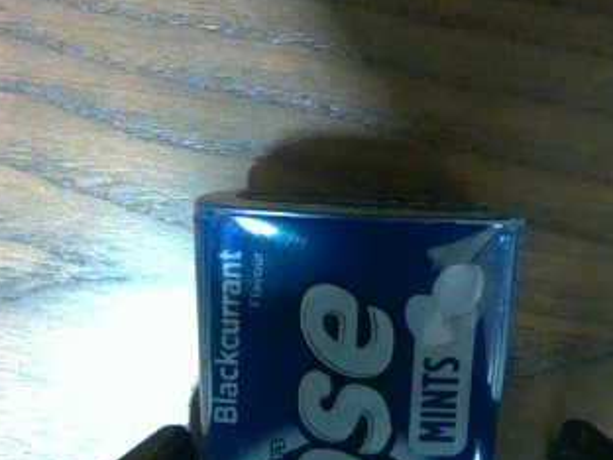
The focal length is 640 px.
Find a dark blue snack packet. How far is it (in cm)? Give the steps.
Position in the image: (358, 289)
Edges: (201, 394), (500, 394)
Size in the image = 500 - 201 = 299 px
Actual size ≈ 3.5 cm
Depth = focal length × actual size / size in the image = 640 × 3.5 / 299 = 7.5 cm
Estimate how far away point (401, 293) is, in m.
0.072
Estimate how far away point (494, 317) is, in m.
0.074
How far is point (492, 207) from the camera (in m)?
0.094
